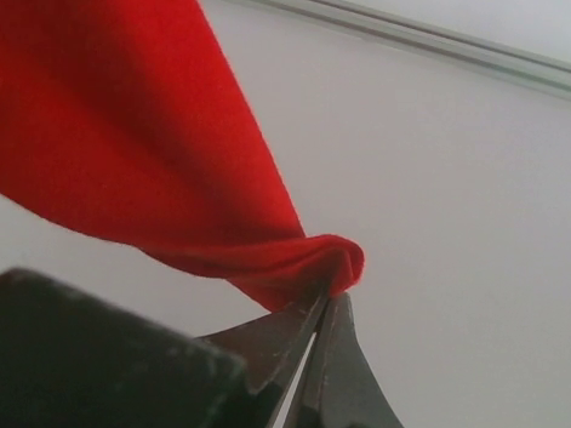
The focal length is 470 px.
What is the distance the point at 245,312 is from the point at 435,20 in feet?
1.443

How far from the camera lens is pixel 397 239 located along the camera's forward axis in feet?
1.540

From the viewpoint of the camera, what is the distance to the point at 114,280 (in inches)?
18.71

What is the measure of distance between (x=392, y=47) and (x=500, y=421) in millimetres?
457

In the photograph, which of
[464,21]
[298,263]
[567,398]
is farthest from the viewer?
[464,21]

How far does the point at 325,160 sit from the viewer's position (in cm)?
52.5

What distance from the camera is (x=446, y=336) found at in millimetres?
415

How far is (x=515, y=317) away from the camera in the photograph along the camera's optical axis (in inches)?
16.31

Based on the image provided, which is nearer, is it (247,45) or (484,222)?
(484,222)

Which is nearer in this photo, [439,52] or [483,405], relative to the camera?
[483,405]

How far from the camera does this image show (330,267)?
0.466 feet

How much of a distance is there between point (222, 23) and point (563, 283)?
523 mm

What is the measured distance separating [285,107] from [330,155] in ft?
0.285

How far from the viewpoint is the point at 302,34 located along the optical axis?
0.634m

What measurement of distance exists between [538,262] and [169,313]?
1.167 feet

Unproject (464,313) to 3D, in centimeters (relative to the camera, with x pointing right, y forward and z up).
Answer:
(16.5, 42.3, -9.2)

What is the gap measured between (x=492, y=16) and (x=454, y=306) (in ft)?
1.224

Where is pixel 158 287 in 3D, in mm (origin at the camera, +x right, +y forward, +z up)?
(-122, 464, -71)

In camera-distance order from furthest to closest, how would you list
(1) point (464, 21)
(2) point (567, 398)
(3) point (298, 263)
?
(1) point (464, 21)
(2) point (567, 398)
(3) point (298, 263)

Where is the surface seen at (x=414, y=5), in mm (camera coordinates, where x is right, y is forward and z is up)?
(165, 593, 267)

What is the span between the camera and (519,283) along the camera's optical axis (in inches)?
16.94

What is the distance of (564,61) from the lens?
1.844 ft

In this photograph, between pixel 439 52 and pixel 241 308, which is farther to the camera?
pixel 439 52
